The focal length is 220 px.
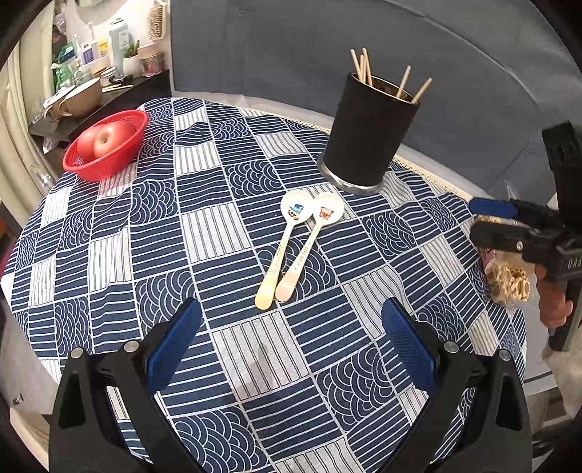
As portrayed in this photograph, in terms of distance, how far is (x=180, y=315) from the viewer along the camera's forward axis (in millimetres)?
88

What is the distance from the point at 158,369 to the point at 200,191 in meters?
0.258

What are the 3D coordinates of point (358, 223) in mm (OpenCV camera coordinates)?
(93, -18, 293)

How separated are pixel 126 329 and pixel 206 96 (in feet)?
1.874

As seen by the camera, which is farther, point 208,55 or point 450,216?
point 208,55

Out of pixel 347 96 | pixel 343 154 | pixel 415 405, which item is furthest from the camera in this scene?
pixel 343 154

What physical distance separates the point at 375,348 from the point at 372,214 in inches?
7.20

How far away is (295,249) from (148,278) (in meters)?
0.172

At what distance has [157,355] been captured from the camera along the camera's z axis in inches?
2.48

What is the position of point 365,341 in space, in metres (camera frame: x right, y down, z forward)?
(0.080, 0.110, 0.207)

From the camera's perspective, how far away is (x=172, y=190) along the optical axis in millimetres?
278

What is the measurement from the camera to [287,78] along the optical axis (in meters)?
0.407

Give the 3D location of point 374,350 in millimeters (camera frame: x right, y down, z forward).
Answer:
(89, 120, 202)

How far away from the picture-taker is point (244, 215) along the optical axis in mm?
273

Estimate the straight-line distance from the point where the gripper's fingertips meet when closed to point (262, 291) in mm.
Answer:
90

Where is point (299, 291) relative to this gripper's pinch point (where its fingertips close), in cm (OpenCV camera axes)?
(1.0, 2.3, 9.9)

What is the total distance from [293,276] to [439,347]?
0.172 meters

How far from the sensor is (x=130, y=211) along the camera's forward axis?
0.246m

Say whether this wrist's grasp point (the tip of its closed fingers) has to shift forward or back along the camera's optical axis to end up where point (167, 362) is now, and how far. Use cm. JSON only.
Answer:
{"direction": "back", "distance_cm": 6.2}

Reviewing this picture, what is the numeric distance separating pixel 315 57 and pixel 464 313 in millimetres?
530

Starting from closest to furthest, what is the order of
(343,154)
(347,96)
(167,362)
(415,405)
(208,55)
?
(167,362), (415,405), (347,96), (343,154), (208,55)

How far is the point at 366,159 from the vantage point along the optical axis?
282 millimetres

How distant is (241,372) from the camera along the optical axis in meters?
0.175

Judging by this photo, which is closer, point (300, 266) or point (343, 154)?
point (300, 266)

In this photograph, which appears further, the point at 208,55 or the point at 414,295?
the point at 208,55

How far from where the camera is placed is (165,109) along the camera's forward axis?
405 millimetres

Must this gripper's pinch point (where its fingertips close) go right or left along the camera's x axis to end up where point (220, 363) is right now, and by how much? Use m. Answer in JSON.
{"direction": "left", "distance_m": 0.064}
